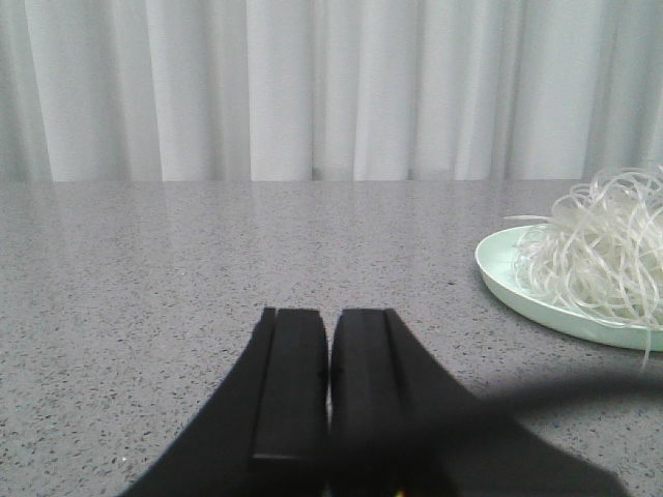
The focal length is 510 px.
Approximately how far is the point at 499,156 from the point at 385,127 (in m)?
0.179

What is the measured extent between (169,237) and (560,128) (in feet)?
1.779

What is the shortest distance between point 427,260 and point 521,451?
37.7 cm

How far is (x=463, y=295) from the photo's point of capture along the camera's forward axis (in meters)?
0.373

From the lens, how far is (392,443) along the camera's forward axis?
0.248 feet

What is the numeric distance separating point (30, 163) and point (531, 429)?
0.767 metres

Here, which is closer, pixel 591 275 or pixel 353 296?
pixel 591 275

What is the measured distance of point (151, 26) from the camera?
664 millimetres

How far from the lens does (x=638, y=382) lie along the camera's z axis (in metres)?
0.262

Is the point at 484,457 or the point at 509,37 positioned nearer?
the point at 484,457

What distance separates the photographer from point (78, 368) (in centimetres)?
29.4

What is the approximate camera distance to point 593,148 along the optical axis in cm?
74.0

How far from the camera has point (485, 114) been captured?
2.314 ft

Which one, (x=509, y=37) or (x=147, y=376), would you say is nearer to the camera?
(x=147, y=376)

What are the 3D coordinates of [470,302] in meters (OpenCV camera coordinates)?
(0.098, 0.055, 0.362)

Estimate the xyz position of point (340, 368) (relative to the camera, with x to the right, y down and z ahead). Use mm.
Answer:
(1, 26, 94)

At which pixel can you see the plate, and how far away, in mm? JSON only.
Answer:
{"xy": [508, 271], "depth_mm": 403}

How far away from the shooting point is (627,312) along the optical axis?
11.89 inches
